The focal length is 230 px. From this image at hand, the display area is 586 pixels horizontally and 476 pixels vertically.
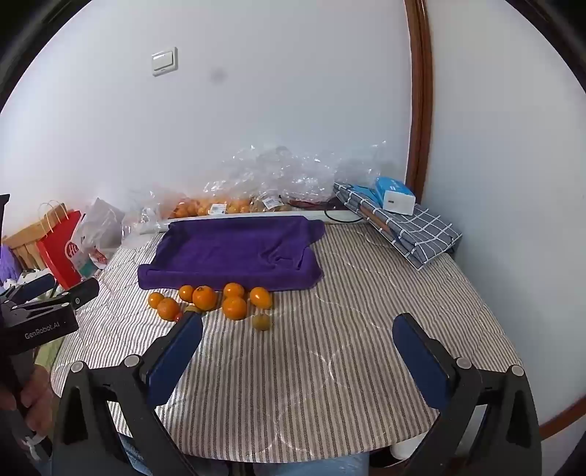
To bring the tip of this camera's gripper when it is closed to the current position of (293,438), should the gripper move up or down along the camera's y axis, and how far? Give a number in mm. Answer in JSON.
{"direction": "down", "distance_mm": 186}

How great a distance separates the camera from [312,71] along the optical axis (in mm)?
511

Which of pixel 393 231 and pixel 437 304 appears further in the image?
pixel 393 231

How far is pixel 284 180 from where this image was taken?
633 mm

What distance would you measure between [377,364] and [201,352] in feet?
0.84

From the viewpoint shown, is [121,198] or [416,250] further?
[121,198]

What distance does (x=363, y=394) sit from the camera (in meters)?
0.24

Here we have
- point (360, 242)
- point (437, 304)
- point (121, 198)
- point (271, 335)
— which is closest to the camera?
point (271, 335)

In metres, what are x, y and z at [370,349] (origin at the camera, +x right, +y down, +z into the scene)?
(0.106, 0.146, 0.294)

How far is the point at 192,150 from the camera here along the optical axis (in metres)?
0.61

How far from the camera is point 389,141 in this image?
64.4cm

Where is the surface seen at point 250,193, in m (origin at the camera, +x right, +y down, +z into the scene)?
(-0.139, -0.164, 0.646)

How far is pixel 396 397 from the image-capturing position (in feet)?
0.75

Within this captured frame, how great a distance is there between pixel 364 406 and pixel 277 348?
0.15 metres

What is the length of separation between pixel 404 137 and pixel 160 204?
31.03 inches

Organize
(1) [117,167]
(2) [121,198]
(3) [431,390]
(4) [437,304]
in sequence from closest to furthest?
(3) [431,390], (4) [437,304], (1) [117,167], (2) [121,198]

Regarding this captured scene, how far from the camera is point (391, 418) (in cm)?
20.4

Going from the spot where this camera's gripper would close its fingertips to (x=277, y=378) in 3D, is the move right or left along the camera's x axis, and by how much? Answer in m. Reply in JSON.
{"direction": "left", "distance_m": 0.027}

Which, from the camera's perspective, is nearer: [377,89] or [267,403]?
[267,403]

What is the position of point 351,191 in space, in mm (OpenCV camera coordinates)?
(138, -145, 548)

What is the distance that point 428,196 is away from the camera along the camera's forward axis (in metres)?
0.66

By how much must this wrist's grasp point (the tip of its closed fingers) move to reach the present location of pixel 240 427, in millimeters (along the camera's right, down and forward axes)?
(-70, 180, 75)

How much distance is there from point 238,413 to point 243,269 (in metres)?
0.28

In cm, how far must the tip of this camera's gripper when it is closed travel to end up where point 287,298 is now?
26.1

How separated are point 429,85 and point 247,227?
72.2 cm

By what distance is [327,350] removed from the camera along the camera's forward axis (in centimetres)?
29.9

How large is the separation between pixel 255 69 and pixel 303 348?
0.70 metres
